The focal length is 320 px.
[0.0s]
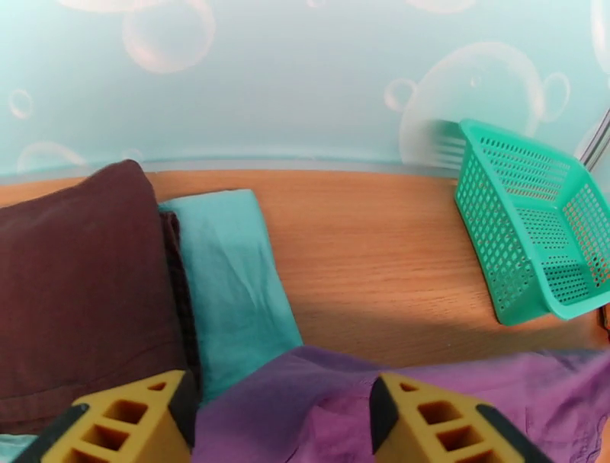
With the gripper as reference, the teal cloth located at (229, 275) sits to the left.
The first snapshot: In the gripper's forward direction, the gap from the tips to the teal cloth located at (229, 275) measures 0.15 meters.
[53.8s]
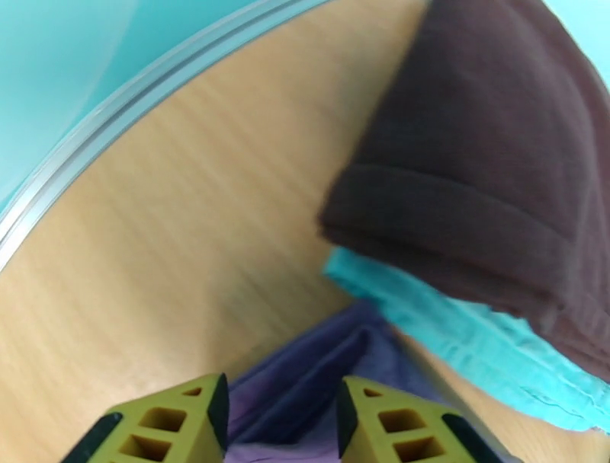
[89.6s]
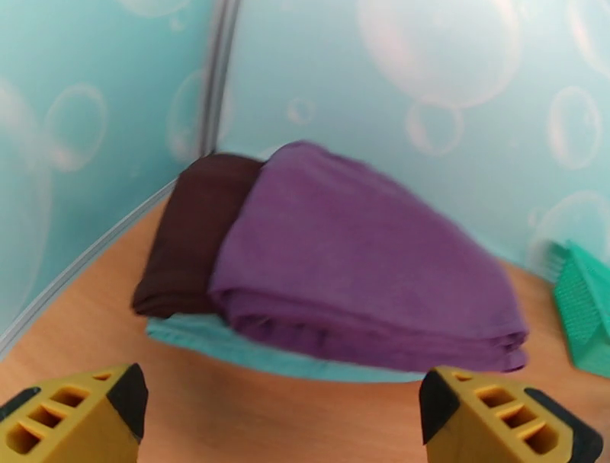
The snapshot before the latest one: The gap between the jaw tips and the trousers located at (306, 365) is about 0.03 meters.
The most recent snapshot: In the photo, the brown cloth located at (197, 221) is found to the left of the gripper.
